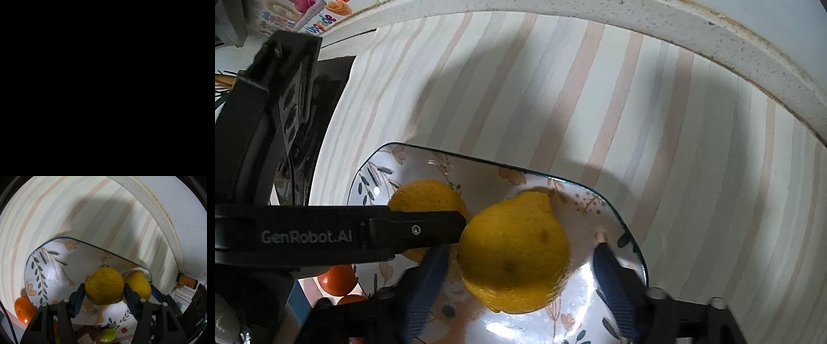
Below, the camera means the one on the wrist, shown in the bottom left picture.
the lemon near (104,286) real width	2.1 inches.
Euclidean distance the lemon near (104,286) to the floral plate near (42,279)	4.0 inches.
the floral plate near (42,279) depth	4.0 inches.
